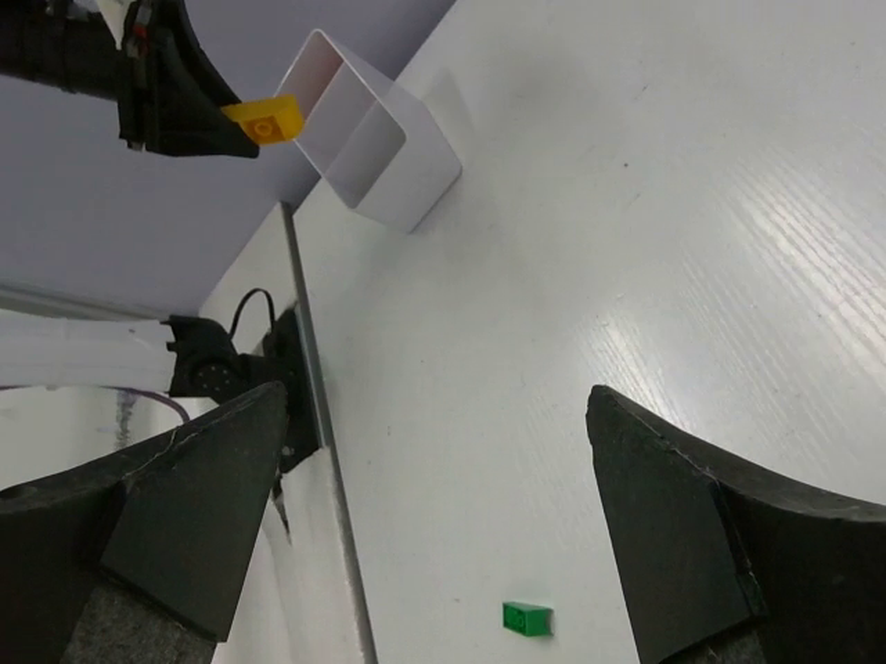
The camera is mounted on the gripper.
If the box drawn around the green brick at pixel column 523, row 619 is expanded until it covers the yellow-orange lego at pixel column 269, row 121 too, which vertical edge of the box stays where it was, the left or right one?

Right.

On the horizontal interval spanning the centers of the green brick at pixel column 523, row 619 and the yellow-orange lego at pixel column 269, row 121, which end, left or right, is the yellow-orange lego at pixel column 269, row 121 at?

Left.

